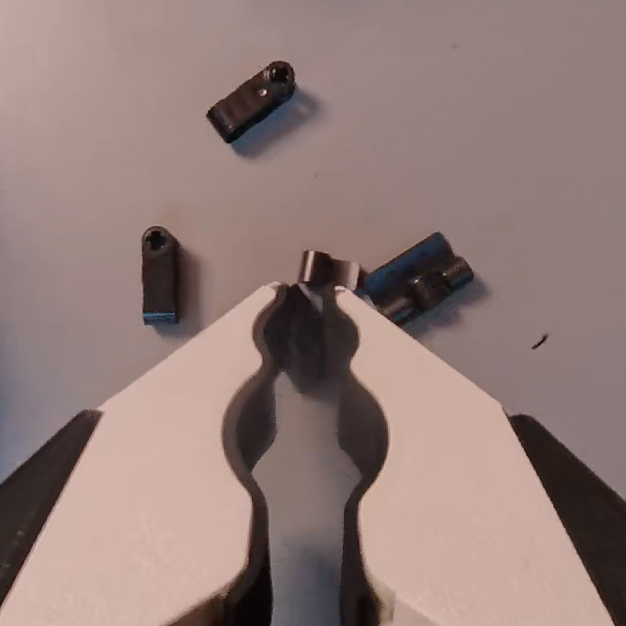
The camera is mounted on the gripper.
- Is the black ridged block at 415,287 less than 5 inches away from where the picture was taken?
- no
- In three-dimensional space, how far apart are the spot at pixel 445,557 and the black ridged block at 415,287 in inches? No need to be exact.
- Close to 4 inches.
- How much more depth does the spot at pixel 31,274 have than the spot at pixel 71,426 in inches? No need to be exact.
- I'd say 3 inches.
